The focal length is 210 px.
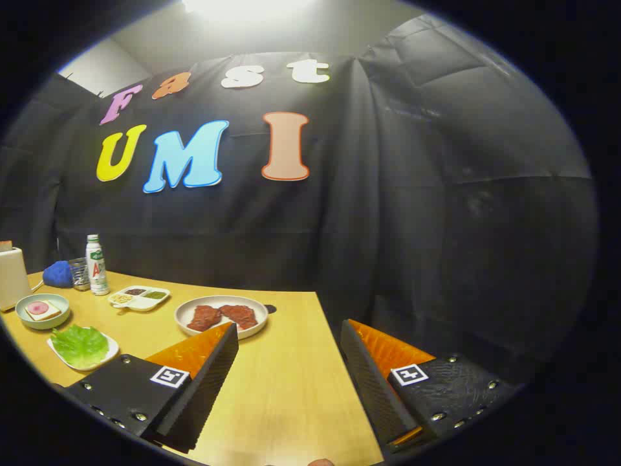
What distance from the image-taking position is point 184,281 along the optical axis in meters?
0.616

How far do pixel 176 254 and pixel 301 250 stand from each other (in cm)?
43.1

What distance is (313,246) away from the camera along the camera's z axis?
65.2cm

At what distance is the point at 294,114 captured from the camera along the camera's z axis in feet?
2.118

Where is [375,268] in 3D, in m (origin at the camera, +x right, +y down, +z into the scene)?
(0.209, 0.127, 0.647)

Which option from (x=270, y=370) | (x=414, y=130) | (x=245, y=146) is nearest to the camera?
(x=270, y=370)

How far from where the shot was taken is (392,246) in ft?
2.068

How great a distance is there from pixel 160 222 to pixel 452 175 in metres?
0.971

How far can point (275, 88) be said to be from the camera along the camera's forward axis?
629 mm

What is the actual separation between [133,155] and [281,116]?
2.139 feet

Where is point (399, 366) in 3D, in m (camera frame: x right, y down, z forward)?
(0.043, 0.069, 0.072)

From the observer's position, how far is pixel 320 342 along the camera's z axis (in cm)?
30.7

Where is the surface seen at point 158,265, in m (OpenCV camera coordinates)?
(-0.548, 0.131, 0.615)

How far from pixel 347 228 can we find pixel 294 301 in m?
0.315

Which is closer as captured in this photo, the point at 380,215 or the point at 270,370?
the point at 270,370

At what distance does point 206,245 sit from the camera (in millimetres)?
629

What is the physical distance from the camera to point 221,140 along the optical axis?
62.9 cm

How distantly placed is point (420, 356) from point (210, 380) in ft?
0.332

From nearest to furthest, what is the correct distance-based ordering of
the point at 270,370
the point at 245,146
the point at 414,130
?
the point at 270,370 → the point at 414,130 → the point at 245,146

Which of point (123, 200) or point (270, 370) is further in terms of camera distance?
point (123, 200)

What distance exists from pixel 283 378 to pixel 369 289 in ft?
1.603

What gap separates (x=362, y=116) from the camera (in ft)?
1.925
